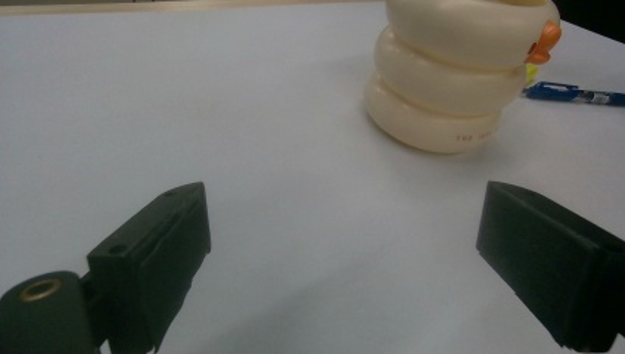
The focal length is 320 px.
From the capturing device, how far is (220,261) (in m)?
0.15

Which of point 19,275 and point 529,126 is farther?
point 529,126

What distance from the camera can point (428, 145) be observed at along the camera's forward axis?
219mm

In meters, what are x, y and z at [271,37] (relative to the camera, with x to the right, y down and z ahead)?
(-0.044, -0.148, 0.337)

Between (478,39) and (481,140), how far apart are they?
7.9cm

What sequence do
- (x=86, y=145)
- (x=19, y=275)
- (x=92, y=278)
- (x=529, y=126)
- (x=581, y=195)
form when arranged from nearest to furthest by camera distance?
(x=92, y=278) → (x=19, y=275) → (x=86, y=145) → (x=581, y=195) → (x=529, y=126)

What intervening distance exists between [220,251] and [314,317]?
56mm

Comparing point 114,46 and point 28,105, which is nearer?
point 28,105

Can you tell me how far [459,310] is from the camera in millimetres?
150

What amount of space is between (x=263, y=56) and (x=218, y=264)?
0.718 feet

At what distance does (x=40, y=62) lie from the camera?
0.834 feet

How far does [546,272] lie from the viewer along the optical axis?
7.1 centimetres

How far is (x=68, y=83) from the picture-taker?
0.24 metres

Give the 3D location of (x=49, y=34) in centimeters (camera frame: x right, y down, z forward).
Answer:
(-23.7, -12.8, 28.6)

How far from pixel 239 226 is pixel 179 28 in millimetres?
257

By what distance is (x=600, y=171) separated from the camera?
241 mm

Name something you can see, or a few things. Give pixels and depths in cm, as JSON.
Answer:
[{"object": "cup", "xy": [457, 73], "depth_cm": 18.5}, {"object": "pen", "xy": [568, 93], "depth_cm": 31.0}]

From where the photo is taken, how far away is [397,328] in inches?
5.55
